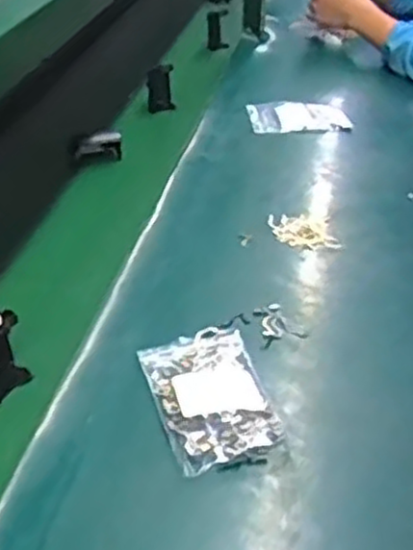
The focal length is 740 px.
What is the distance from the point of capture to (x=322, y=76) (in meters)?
1.366

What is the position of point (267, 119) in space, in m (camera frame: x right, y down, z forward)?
(0.092, -0.238, 1.135)

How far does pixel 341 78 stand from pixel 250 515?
97.8 centimetres

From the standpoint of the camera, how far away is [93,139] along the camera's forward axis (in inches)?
39.54

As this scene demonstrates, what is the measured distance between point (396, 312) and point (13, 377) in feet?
1.247

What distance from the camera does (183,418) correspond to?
0.600 m

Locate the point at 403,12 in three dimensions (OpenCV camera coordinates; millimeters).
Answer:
(423, -566, 1602)

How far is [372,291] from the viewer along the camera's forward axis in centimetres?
78.3

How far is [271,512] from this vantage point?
1.801 feet

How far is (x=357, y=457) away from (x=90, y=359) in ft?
0.801

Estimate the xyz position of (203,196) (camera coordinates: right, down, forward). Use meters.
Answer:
(-0.004, -0.100, 0.939)

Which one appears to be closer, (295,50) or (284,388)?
(284,388)

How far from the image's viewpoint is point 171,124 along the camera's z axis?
1.179 meters

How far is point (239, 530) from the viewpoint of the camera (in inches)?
21.27

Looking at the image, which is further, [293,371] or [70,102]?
[70,102]

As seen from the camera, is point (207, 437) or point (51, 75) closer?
point (207, 437)

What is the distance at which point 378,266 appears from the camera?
82.2 centimetres

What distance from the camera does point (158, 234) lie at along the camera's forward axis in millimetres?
831

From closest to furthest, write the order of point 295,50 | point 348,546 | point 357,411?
point 348,546 < point 357,411 < point 295,50

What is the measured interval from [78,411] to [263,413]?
15.4 cm

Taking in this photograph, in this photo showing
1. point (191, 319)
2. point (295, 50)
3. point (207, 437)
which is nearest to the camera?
point (207, 437)

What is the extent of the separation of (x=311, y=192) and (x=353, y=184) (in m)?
0.060

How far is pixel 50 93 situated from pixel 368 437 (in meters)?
1.455
